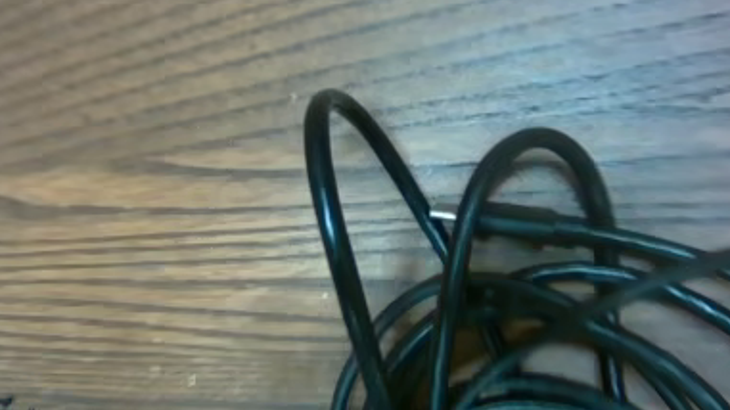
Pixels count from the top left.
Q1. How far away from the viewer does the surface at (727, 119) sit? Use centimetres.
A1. roughly 15.5 centimetres

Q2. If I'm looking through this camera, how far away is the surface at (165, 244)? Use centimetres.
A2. roughly 18.2 centimetres

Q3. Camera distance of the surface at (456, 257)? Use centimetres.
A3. roughly 14.0 centimetres

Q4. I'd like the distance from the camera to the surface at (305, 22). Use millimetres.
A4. roughly 177 millimetres

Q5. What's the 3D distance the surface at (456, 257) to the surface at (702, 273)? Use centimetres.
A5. roughly 5.5 centimetres

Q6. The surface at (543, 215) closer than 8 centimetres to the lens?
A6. nope

